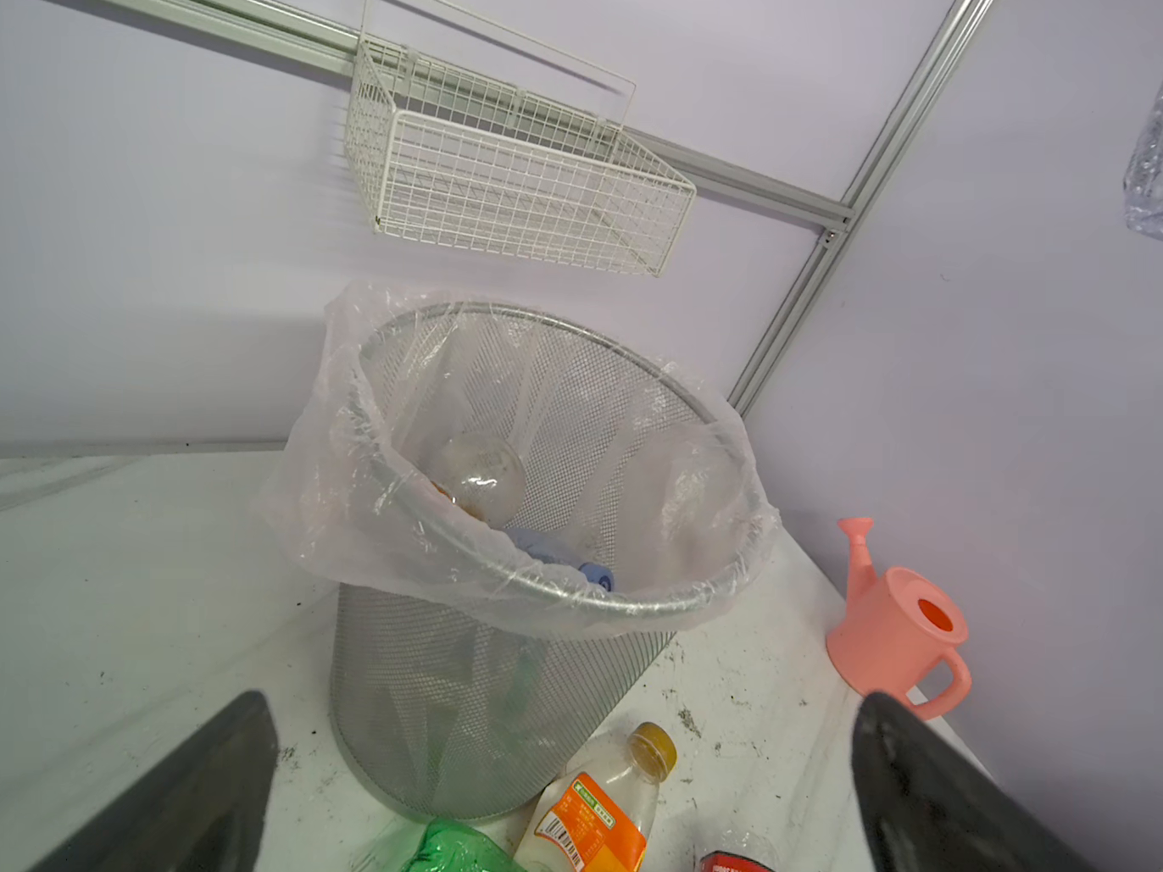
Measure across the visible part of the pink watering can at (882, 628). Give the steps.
True size ~ 14.3 cm
Edge pixels: (838, 672), (930, 582)
Apparent size = sqrt((930 - 838)**2 + (672 - 582)**2) = 129 px
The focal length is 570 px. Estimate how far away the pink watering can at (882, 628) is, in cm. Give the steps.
Distance = focal length * true size / apparent size = 570 * 14.3 / 129 = 63.2 cm
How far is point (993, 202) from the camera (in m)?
0.703
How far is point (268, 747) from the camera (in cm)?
9.3
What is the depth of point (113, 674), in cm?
41.5
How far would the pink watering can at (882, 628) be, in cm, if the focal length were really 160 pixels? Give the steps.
Distance = focal length * true size / apparent size = 160 * 14.3 / 129 = 17.7 cm
